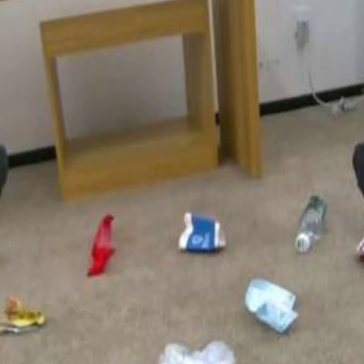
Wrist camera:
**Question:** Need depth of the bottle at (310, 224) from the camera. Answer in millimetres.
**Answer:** 1051 millimetres

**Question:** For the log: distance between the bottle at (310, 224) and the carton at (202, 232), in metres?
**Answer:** 0.268 metres

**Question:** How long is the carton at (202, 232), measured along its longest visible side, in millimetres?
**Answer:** 108 millimetres

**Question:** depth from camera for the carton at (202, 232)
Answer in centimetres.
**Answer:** 108.4 centimetres

